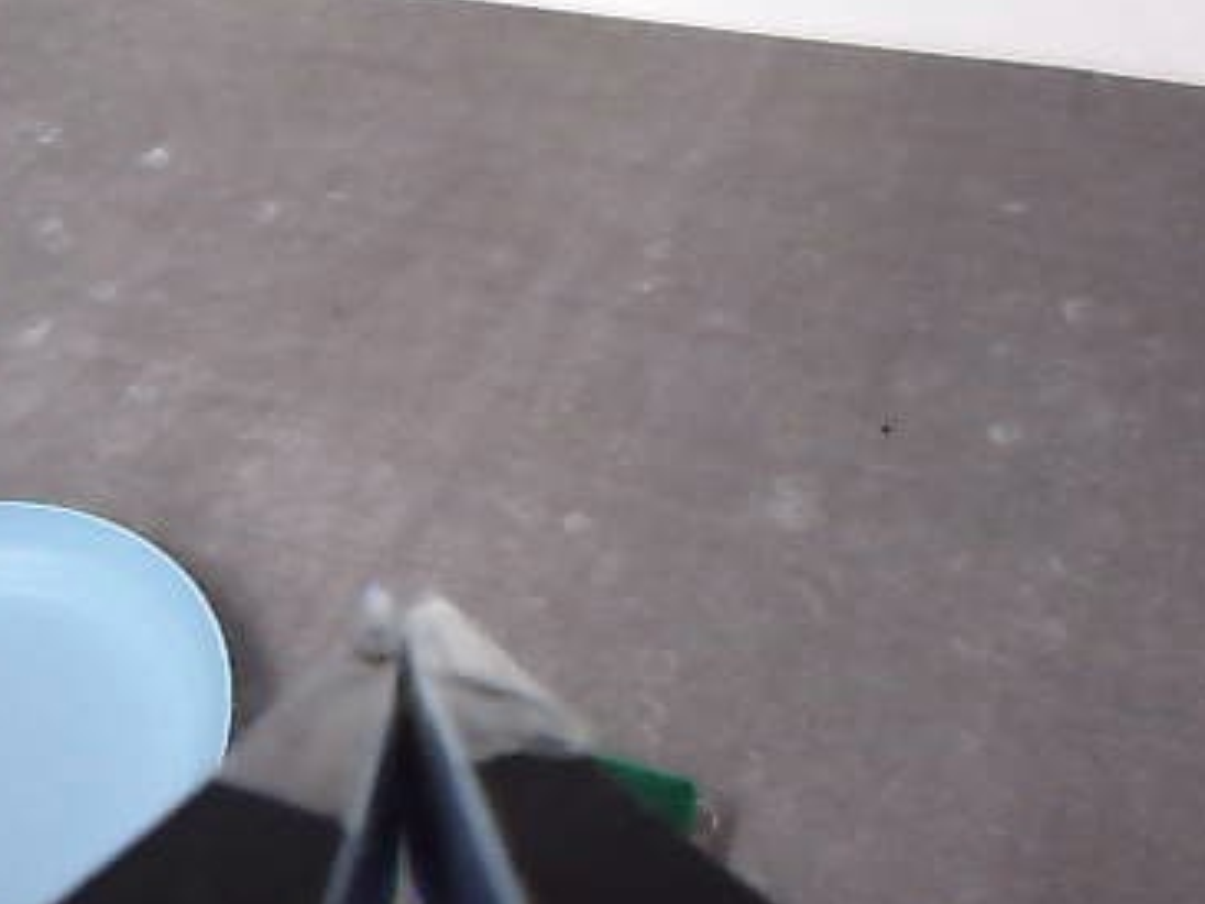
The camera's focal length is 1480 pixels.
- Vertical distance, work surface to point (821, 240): 0.000 m.
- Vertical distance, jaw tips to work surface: 0.277 m.
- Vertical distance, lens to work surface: 0.381 m.
